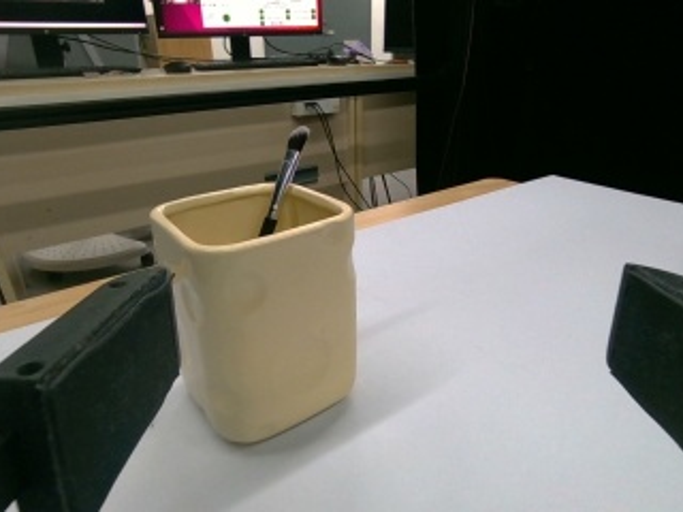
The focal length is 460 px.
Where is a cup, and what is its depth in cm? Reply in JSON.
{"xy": [257, 314], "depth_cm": 20.0}
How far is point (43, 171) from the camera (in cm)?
120.8
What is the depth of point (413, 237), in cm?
48.1
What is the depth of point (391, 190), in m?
2.06
